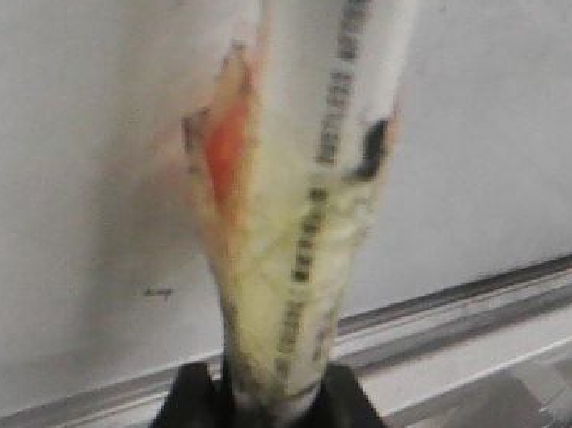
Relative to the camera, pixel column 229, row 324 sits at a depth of 9.5cm.
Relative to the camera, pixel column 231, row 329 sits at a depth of 9.5cm.
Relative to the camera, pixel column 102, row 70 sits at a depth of 8.4cm.
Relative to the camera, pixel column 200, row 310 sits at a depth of 13.5cm.
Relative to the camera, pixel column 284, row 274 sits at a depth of 8.6cm.
